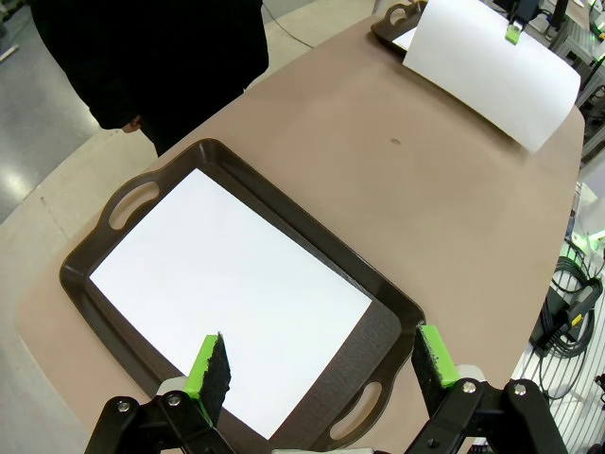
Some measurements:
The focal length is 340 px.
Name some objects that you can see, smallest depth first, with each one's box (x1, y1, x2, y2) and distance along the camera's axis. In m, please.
1. dark brown tray: [60, 139, 424, 454]; 0.398 m
2. dark brown tray: [371, 0, 427, 56]; 0.650 m

